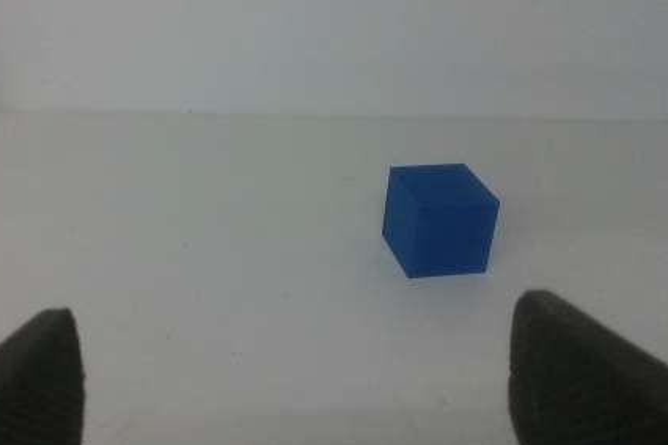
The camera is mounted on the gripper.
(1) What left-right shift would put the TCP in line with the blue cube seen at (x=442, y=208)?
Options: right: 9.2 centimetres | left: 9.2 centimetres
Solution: right: 9.2 centimetres
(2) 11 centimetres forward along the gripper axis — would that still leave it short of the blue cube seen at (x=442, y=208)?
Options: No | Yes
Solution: Yes
